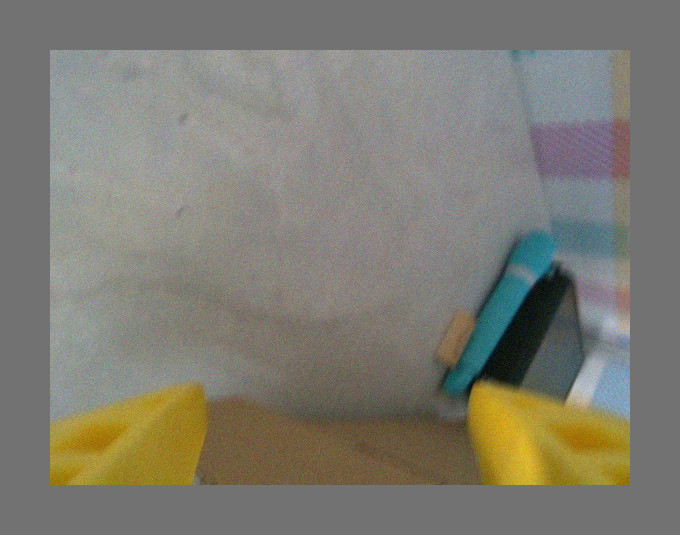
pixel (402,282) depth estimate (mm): 323
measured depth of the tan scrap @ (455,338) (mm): 405
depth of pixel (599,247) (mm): 531
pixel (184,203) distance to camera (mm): 182
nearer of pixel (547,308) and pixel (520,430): pixel (520,430)
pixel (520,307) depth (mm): 447
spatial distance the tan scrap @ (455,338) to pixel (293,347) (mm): 225
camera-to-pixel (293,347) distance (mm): 256
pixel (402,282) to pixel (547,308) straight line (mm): 234
